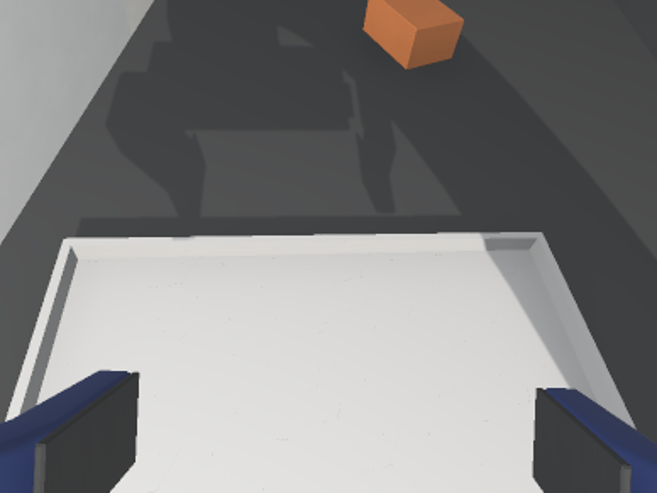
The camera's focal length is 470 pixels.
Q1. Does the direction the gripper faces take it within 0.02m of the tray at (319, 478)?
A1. nope

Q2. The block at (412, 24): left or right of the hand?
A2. Hmm, right.

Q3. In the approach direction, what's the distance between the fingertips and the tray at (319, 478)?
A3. Approx. 7.8cm.

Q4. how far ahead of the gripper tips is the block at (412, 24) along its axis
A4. 26.7cm along the approach axis.

